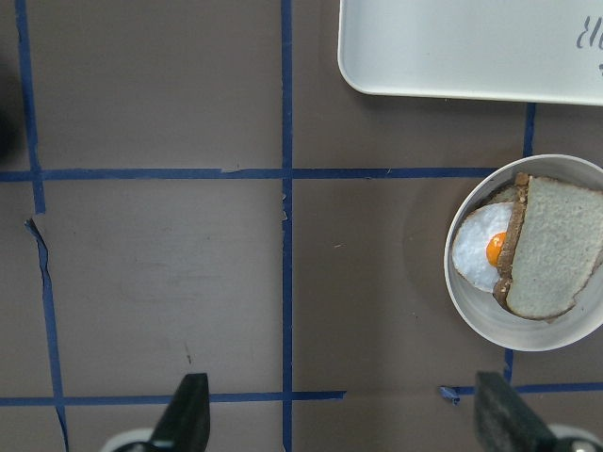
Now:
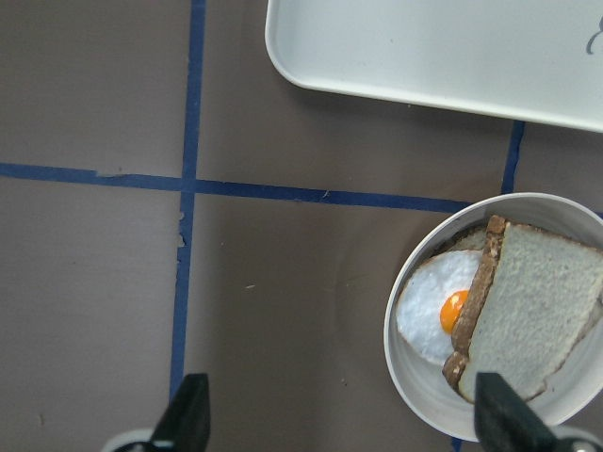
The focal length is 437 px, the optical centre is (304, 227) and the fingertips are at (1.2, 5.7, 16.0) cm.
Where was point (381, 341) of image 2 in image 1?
[443, 278]
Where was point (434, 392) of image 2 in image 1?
[487, 317]
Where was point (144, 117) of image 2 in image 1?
[253, 126]
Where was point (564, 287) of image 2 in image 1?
[580, 223]
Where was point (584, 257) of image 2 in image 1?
[593, 199]
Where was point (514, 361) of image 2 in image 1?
[548, 281]
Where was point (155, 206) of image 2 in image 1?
[264, 191]
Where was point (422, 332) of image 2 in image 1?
[473, 267]
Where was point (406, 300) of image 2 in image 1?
[459, 244]
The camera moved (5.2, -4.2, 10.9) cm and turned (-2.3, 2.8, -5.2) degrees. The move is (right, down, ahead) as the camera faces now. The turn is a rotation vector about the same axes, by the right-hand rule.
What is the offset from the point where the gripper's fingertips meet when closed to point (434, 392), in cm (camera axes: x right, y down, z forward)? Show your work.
Same point in image 1: (487, 317)
Lens distortion: small
Corrected for the turn = (487, 317) rotated by (2.3, -2.8, 5.2) degrees = (453, 312)
Shift in y = 312 - 392 = -80 px
Pixels from centre = 312 - 227 = 85 px
Depth = (focal length * move down - pixels from centre * move ahead) / shift = (437 * (-4.2) - 85 * 10.9) / (-80) = (-1835.4 - 926.5) / (-80) = -2761.9 / (-80) = 34.5 cm
Right of the camera = (x - centre x) * depth / focal length = (434 - 304) * 34.5 / 437 = 10.3 cm
Down from the camera = (y - centre y) * depth / focal length = (392 - 227) * 34.5 / 437 = 13.0 cm
Offset = (right, down, depth) - fingertips = (10.3, 13.0, 34.5) - (1.2, 5.7, 16.0) = (9.1, 7.3, 18.5) cm
Would the fingertips close on that exact spot? no
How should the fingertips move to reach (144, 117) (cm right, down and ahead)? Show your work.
Same point in image 1: (253, 126)
Lens distortion: small
Corrected for the turn = (253, 126) rotated by (2.3, -2.8, 5.2) degrees = (241, 101)
Shift in x = 241 - 144 = 97 px
Pixels from centre = 241 - 304 = -63 px
Depth = (focal length * move right - pixels from centre * move ahead) / shift = (437 * 5.2 - (-63) * 10.9) / 97 = (2272.4 - (-686.7)) / 97 = 2959.1 / 97 = 30.5 cm
Right of the camera = (x - centre x) * depth / focal length = (144 - 304) * 30.5 / 437 = -11.2 cm
Down from the camera = (y - centre y) * depth / focal length = (117 - 227) * 30.5 / 437 = -7.7 cm
Offset = (right, down, depth) - fingertips = (-11.2, -7.7, 30.5) - (1.2, 5.7, 16.0) = (-12.4, -13.4, 14.5) cm
Would the fingertips close on that exact spot? no
